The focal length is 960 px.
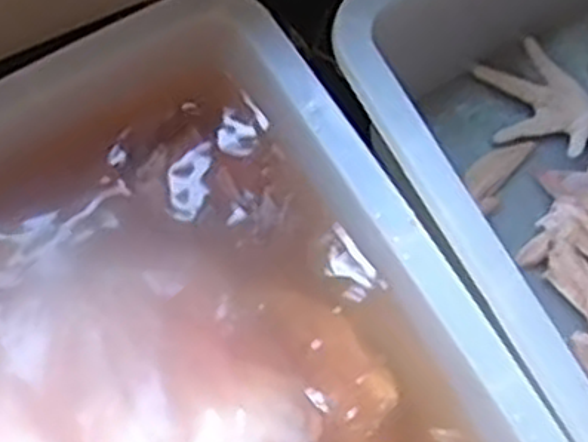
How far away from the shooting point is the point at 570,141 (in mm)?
687

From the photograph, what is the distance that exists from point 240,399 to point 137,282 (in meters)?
0.09

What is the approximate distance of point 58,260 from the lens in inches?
21.22

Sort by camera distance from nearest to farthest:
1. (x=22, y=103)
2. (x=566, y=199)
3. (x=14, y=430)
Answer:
(x=14, y=430)
(x=22, y=103)
(x=566, y=199)

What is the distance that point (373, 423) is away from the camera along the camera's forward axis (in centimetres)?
54.6

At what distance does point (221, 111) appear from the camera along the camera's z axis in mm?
566

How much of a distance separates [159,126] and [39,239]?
0.10 m

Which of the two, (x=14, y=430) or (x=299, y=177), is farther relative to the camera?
(x=299, y=177)

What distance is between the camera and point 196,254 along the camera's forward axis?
1.839 feet

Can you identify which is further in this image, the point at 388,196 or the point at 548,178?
the point at 548,178

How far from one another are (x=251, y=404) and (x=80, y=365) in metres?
0.10

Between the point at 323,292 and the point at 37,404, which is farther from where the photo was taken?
the point at 323,292

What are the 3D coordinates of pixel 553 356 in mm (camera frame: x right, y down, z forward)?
(133, 71, 511)

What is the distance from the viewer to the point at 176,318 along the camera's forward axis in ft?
1.77

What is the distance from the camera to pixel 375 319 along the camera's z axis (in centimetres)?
55.3

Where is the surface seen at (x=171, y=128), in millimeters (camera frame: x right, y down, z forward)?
(-72, -54, 562)

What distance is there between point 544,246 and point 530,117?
0.10 meters

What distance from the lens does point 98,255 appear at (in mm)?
543

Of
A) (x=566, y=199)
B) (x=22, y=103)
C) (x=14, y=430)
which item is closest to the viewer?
(x=14, y=430)

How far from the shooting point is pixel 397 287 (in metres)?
0.54

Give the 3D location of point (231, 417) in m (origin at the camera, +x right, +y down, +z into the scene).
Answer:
(-0.034, 0.106, 0.514)

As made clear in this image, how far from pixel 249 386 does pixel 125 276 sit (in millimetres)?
95

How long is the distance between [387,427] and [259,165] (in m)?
0.17
